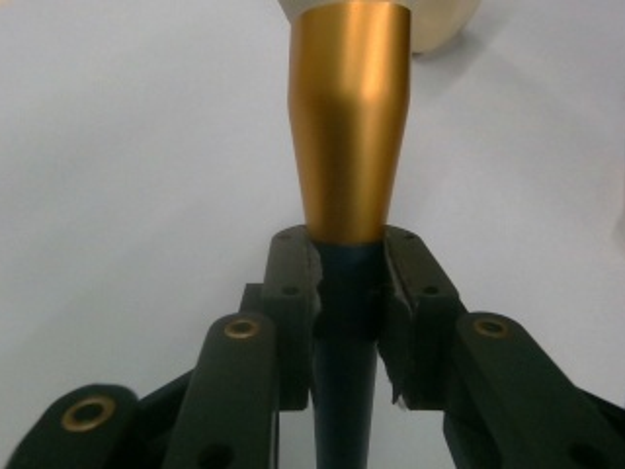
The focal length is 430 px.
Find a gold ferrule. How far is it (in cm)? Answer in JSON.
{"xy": [350, 36], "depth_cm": 6.7}
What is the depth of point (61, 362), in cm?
14.9
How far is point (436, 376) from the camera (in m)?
0.069
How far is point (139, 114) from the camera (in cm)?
21.3
